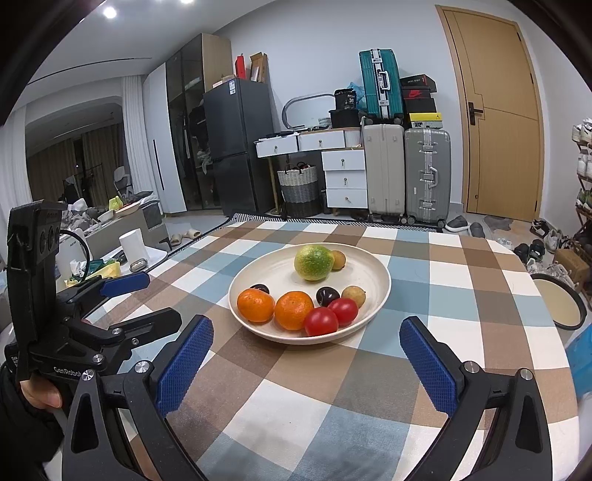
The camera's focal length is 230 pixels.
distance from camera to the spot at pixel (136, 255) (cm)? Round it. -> 65 cm
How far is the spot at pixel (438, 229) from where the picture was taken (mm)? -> 1478 mm
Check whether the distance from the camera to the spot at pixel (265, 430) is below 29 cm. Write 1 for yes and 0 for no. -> 1
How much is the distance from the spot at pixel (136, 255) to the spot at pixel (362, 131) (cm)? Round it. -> 161 cm
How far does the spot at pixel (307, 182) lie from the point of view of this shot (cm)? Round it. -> 186 cm
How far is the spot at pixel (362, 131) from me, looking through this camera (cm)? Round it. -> 147 cm
